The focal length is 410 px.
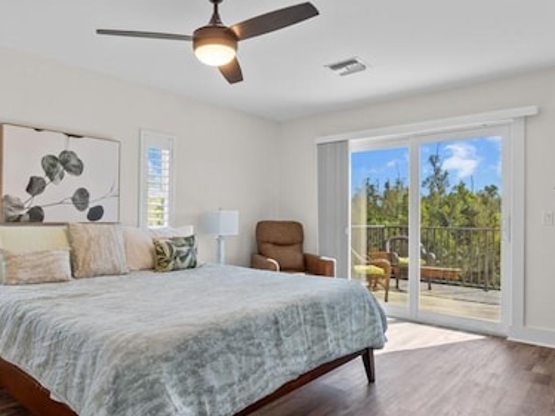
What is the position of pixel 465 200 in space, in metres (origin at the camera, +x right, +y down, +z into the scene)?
(1.96, -0.07, 4.60)

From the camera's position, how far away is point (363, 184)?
5.33m

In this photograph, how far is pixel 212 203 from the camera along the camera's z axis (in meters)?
4.97

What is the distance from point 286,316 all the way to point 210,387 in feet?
2.10

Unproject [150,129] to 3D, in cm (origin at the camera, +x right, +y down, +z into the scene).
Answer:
(-137, -83, 425)

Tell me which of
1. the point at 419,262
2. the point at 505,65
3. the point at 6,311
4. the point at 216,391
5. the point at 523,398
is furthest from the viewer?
the point at 419,262

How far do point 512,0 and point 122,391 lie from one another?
3117mm

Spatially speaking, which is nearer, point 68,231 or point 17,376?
point 17,376

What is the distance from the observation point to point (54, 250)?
2.90m

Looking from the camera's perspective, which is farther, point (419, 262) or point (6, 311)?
point (419, 262)

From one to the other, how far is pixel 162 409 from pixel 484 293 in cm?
398

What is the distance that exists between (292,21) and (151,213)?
2704 mm

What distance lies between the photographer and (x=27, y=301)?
2177 mm

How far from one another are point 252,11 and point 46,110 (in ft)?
6.68

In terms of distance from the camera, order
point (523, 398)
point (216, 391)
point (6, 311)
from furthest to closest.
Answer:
point (523, 398), point (6, 311), point (216, 391)

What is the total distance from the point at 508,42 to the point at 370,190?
7.30 ft

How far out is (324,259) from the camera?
16.2 ft

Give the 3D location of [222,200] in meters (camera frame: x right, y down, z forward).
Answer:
(-0.71, -0.09, 5.12)

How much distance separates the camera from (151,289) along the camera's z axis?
2664 millimetres

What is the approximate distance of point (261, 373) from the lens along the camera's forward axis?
6.73 ft

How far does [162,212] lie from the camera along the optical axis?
14.3 feet

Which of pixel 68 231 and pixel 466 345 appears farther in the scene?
pixel 466 345

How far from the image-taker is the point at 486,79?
4303 millimetres
